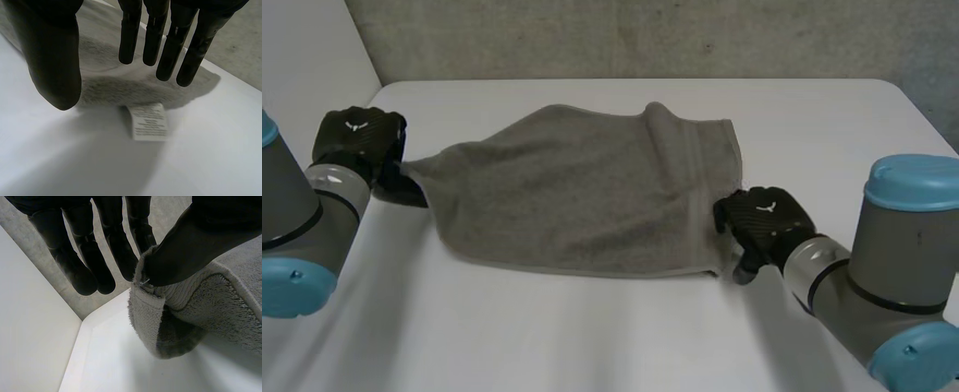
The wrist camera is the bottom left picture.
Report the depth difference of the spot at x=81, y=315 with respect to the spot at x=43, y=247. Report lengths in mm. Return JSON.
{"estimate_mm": 94}

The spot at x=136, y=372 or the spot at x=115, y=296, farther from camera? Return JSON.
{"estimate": "spot at x=115, y=296"}

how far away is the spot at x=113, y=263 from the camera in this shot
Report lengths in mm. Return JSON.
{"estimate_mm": 608}

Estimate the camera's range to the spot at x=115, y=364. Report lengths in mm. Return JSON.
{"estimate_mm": 319}

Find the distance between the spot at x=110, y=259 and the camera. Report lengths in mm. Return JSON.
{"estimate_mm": 602}

